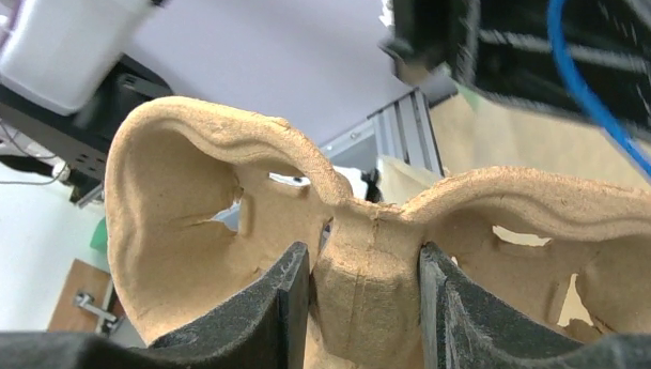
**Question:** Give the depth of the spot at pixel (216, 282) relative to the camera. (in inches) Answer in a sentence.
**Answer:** The spot at pixel (216, 282) lies at roughly 7.9 inches from the camera.

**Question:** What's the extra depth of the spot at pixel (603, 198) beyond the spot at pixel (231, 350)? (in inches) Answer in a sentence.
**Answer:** Measured from the camera, the spot at pixel (603, 198) sits behind the spot at pixel (231, 350) by 2.0 inches.

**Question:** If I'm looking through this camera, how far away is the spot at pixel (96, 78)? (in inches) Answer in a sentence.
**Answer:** From the viewpoint of this photo, the spot at pixel (96, 78) is 13.4 inches away.

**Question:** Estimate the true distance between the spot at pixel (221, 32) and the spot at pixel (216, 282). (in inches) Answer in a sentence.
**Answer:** Taking depth into account, the spot at pixel (221, 32) and the spot at pixel (216, 282) are 20.4 inches apart.

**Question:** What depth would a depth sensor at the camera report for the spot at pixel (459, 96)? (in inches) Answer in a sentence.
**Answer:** The camera's distance to the spot at pixel (459, 96) comes out to 26.3 inches.

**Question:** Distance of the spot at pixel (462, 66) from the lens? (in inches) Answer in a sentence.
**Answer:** The camera is separated from the spot at pixel (462, 66) by 6.1 inches.

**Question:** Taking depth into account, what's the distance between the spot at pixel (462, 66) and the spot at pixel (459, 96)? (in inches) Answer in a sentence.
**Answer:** The distance from the spot at pixel (462, 66) to the spot at pixel (459, 96) is 21.3 inches.

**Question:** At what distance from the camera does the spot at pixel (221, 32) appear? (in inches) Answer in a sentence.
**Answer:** The depth of the spot at pixel (221, 32) is 25.5 inches.

